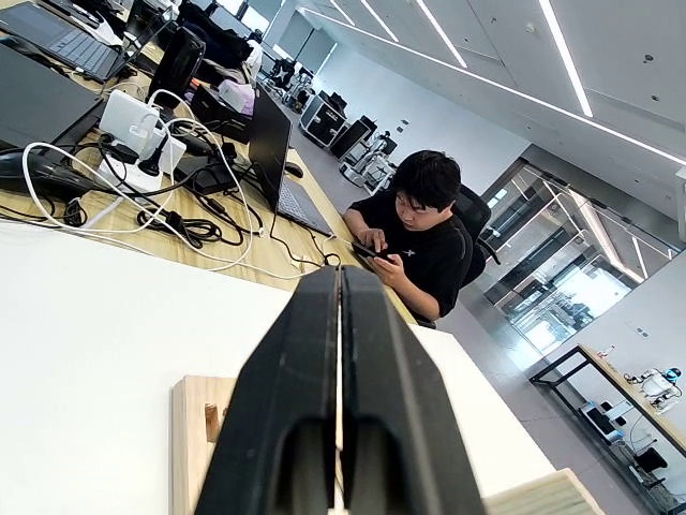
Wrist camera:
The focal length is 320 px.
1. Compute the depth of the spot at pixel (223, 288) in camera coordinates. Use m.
0.500 meters from the camera.
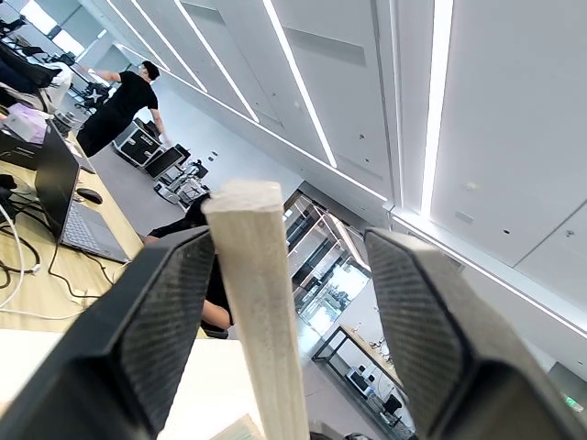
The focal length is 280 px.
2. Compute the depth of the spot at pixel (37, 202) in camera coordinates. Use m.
0.853 meters from the camera.
